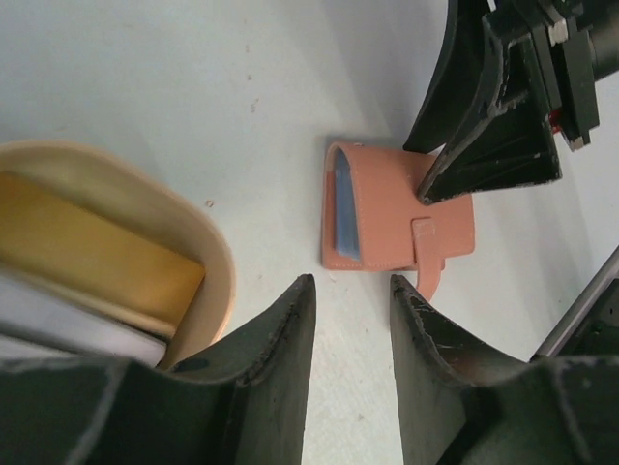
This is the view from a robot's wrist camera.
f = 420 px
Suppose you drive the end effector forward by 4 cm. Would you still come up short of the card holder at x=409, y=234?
Yes.
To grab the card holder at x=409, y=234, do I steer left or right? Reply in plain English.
The card holder at x=409, y=234 lies to the gripper's right.
